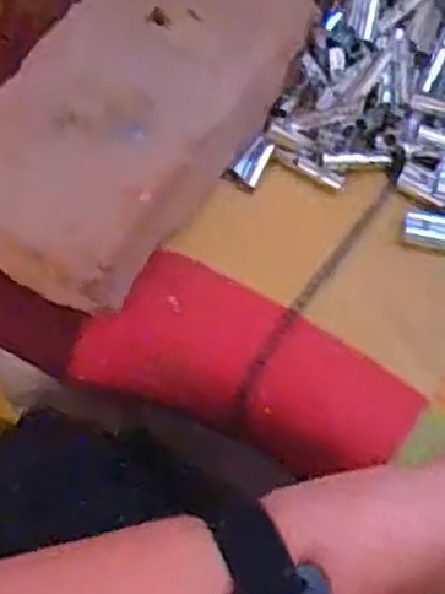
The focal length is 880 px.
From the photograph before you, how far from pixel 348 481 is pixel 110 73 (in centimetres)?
26.4

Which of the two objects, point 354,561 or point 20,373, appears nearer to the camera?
point 354,561

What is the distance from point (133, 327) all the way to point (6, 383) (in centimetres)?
16.3

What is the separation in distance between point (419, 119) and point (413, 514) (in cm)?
25.7

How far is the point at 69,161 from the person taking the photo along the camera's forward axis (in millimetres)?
451

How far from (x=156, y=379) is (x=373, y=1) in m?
0.253

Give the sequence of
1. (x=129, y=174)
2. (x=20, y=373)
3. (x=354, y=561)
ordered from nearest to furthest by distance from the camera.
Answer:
(x=354, y=561) → (x=129, y=174) → (x=20, y=373)

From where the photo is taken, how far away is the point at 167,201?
1.482ft

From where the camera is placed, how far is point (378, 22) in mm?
508

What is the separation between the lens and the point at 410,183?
19.29 inches

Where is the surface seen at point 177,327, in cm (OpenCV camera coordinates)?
(-2.3, 1.5, 44.8)

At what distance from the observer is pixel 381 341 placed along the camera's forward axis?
44.9 centimetres

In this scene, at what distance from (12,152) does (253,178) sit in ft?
0.430

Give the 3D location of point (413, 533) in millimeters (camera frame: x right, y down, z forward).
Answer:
(67, 83, 310)

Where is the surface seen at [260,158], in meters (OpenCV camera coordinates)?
(0.021, -0.078, 0.494)

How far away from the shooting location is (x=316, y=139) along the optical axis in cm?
49.4

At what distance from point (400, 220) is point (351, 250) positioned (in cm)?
3.4

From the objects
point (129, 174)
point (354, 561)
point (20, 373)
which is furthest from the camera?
point (20, 373)

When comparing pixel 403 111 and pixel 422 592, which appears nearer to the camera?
pixel 422 592

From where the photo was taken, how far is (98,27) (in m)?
0.480

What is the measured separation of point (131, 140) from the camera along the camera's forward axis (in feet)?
1.518

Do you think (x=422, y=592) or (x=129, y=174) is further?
(x=129, y=174)

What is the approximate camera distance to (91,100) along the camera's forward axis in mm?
467
